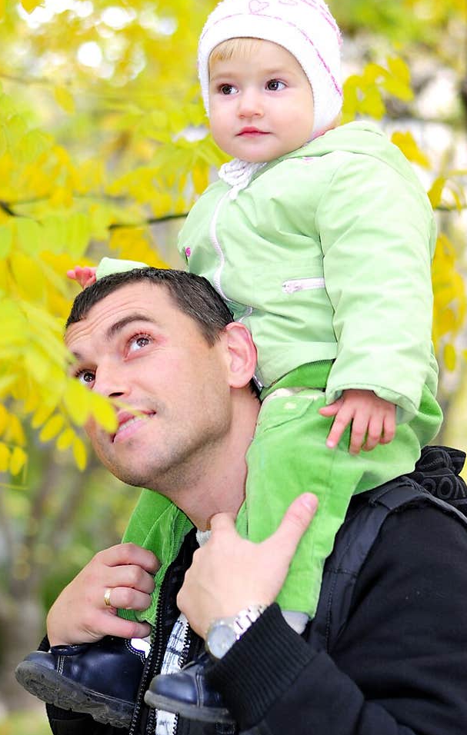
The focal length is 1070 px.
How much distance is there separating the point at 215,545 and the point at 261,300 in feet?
1.95

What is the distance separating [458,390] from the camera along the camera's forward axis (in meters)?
10.9

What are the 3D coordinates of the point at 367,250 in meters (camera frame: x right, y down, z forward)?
(0.26, -0.23, 2.11)

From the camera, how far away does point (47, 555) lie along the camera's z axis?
11620 mm

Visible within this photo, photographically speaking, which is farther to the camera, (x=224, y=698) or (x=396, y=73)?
(x=396, y=73)

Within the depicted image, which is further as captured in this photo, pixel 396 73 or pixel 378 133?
pixel 396 73

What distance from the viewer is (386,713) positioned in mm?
1755

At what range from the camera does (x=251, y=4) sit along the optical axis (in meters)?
2.50

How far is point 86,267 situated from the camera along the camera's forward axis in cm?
282

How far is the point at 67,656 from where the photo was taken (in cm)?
227

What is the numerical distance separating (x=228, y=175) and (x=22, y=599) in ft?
30.7

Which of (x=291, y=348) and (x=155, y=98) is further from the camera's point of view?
(x=155, y=98)

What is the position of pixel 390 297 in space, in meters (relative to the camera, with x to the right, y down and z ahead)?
(0.30, -0.13, 2.06)

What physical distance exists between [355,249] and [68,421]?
44.3 inches

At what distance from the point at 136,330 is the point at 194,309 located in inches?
6.0

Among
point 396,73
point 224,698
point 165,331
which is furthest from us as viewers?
point 396,73

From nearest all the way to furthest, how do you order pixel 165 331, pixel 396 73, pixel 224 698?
1. pixel 224 698
2. pixel 165 331
3. pixel 396 73

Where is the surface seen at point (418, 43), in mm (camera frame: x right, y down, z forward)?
(1776, -3118, 10341)

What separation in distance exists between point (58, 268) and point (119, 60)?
442cm

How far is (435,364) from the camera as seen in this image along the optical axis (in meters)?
2.24

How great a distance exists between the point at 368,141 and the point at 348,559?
37.0 inches

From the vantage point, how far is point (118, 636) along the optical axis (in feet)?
7.43

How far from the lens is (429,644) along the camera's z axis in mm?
1806
